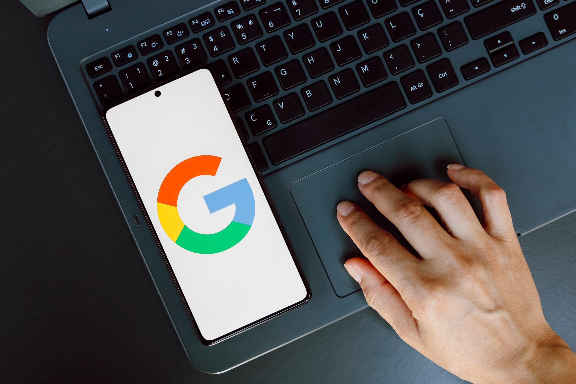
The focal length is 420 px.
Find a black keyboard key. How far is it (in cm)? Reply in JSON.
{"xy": [334, 122], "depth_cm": 26.3}
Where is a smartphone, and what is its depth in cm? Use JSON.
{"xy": [207, 205], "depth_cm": 26.3}
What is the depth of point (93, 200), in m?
0.295
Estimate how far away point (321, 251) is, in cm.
26.7
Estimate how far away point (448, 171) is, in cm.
26.1
